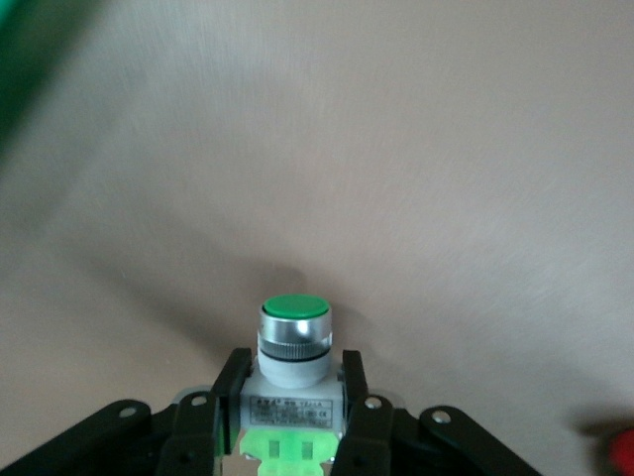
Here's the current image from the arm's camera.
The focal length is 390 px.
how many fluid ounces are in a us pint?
there are 16 fluid ounces in a us pint.
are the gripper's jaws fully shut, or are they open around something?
open around something
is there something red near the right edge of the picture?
yes, there is
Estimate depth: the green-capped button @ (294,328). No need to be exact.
13 centimetres
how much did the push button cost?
can't tell from the photo
